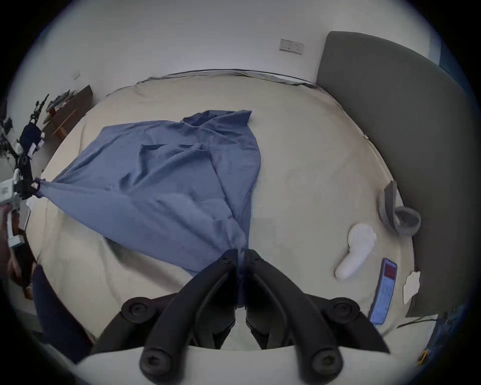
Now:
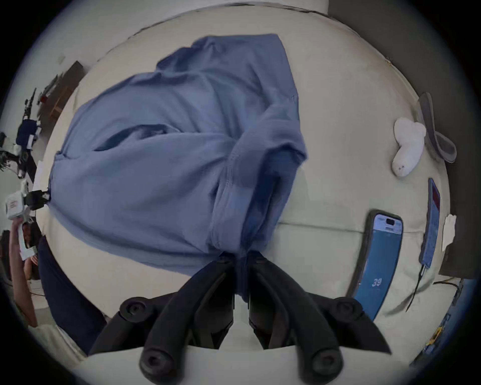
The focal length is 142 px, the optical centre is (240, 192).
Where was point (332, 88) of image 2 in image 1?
[291, 215]
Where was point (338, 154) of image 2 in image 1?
hidden
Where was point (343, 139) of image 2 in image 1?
[289, 264]
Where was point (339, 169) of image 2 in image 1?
hidden
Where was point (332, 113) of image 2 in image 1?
[284, 244]
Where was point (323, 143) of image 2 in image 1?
hidden
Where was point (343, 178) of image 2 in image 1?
hidden
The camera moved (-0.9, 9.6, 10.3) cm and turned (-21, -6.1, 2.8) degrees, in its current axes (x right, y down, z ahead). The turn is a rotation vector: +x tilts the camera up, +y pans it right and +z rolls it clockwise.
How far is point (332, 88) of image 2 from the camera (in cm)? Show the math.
Same point in image 1: (291, 215)
Lens distortion: too large to triangulate
Depth by eye: about 14.0 cm
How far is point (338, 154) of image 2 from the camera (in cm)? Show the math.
Same point in image 1: hidden, so can't triangulate
Depth by eye: about 12.8 cm
